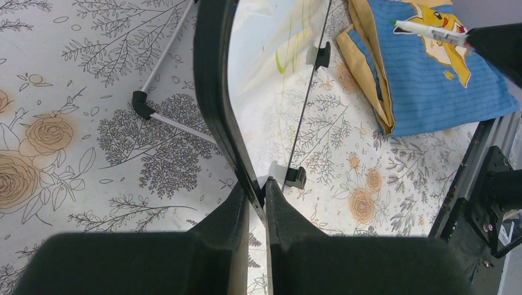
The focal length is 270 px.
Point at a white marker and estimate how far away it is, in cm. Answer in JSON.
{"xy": [436, 33], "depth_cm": 24.7}
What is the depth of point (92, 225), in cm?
18.8
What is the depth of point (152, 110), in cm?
22.5
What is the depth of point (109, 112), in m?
0.212
